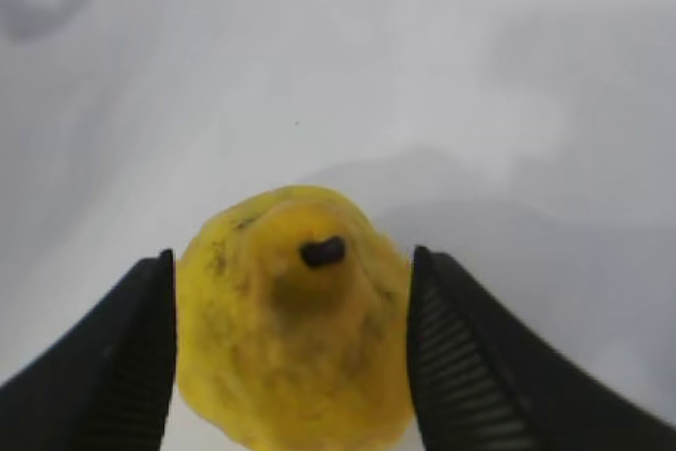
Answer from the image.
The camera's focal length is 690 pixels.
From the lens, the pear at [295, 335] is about 14.8 cm away.
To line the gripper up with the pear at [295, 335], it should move 0.2 cm to the right and 2.4 cm down.
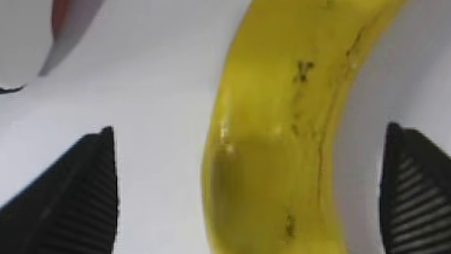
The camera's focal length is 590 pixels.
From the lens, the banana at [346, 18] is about 14.5 cm away.
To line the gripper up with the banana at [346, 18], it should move 2.5 cm to the right and 1.9 cm up.
